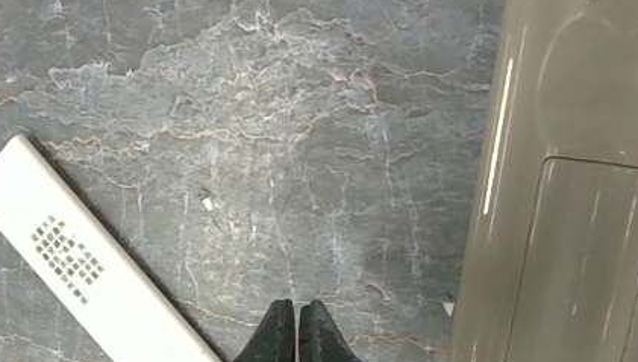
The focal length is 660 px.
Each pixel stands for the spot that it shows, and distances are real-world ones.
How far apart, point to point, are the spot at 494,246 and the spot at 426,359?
4.5 cm

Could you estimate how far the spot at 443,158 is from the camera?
16.6 cm

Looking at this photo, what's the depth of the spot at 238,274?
18.6 cm

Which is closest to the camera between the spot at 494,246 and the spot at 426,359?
the spot at 494,246

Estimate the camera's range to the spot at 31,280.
20.6 cm

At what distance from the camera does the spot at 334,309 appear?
18.0 cm

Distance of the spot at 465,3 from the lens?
16.0 cm

